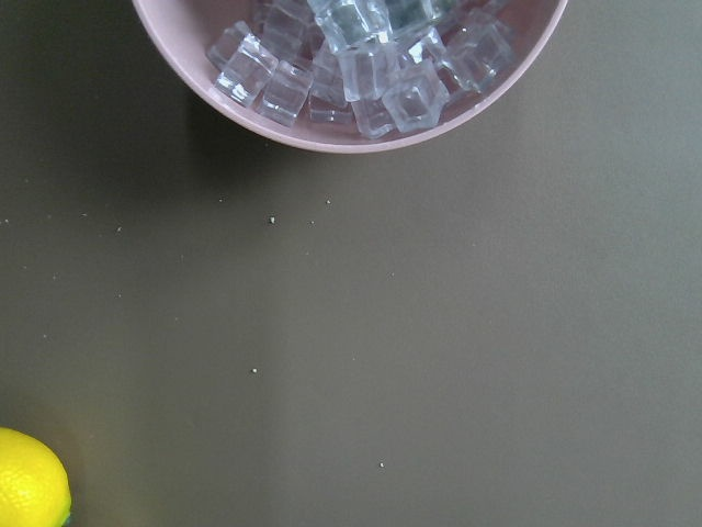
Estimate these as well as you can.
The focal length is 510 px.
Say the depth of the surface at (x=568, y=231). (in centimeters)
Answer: about 32.4 cm
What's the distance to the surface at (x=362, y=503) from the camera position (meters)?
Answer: about 0.347 m
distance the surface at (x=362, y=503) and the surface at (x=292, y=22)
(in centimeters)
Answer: about 30.3 cm
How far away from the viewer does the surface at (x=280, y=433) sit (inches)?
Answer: about 13.5 in
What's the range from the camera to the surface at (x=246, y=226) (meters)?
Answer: about 0.327 m
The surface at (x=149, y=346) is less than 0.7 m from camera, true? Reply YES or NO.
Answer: YES
